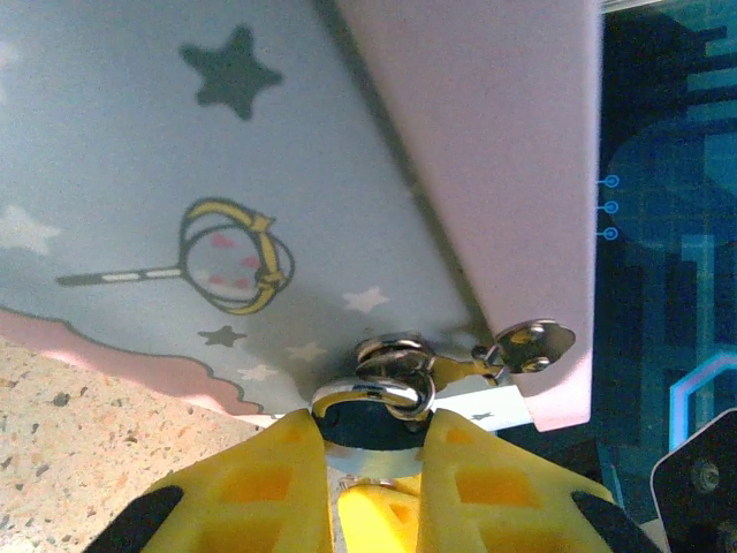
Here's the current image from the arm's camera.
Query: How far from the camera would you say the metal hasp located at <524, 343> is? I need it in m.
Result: 0.073 meters
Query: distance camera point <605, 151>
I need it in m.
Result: 0.619 meters
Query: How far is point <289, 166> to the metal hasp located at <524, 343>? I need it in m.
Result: 0.048 meters
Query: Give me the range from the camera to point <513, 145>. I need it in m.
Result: 0.044 meters
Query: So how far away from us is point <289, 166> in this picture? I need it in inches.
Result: 1.8 inches
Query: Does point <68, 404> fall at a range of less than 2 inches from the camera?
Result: no
